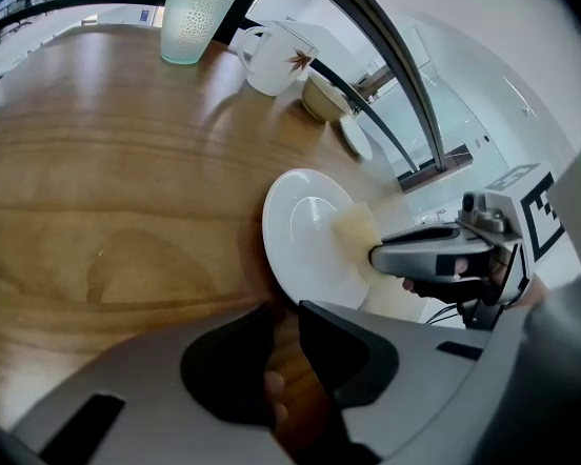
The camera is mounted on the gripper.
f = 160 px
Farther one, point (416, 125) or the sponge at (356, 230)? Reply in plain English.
Checking point (416, 125) against the sponge at (356, 230), the farther from the camera turns out to be point (416, 125).
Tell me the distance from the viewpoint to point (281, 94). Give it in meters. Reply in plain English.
The estimated depth of point (281, 94) from the camera is 0.217 meters.
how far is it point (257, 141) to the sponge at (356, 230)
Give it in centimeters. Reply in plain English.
The straight-line distance between point (257, 141) and the sponge at (356, 230) is 13.6 centimeters.
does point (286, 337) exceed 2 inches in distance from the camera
yes
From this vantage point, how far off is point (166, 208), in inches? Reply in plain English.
Point (166, 208) sits 3.4 inches from the camera.
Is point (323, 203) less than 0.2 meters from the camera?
yes
